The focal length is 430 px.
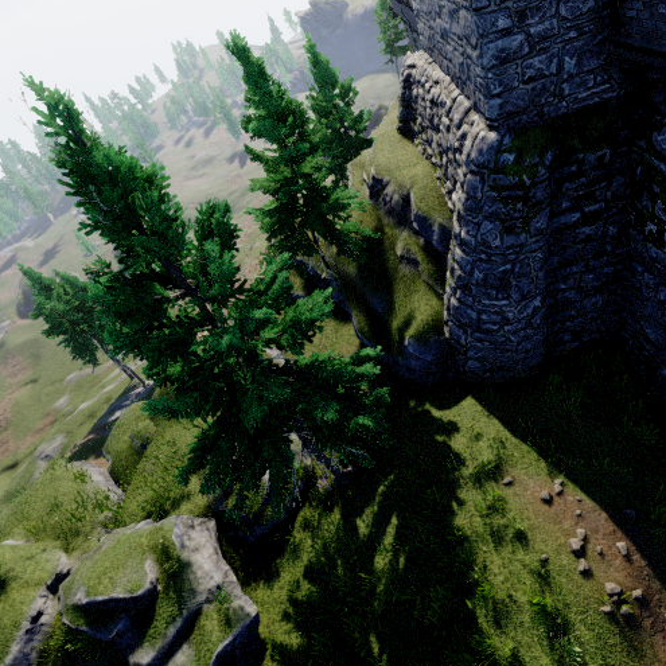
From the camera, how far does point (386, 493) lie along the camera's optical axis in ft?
44.6

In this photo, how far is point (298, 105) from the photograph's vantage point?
14.5 m

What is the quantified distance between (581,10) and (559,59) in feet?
3.29

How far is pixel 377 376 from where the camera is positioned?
17.8 meters

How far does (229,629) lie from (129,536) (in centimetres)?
446

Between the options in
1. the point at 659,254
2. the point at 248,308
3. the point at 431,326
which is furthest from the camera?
the point at 431,326

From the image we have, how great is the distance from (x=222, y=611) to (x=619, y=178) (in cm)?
1591

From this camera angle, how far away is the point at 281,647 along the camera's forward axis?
12.3 m

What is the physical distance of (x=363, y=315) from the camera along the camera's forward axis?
17.8 metres

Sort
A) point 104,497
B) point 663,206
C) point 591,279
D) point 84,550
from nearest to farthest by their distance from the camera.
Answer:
point 663,206
point 591,279
point 84,550
point 104,497

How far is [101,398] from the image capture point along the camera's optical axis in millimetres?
51195

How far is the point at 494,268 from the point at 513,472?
18.8ft

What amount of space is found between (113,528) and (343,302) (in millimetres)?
11467

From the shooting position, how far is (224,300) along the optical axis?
29.4 feet

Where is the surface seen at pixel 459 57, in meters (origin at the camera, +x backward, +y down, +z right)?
(-11.19, -7.77, 3.57)

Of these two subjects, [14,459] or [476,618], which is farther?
[14,459]

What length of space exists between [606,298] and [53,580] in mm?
19820

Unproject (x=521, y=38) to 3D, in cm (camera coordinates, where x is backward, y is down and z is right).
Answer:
(-885, -667, 427)

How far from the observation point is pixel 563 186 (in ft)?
35.6

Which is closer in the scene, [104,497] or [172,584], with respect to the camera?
[172,584]

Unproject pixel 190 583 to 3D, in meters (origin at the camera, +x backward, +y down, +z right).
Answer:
(-12.88, 6.79, -3.84)

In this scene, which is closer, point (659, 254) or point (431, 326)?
point (659, 254)

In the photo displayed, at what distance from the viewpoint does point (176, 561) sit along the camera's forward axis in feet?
43.3
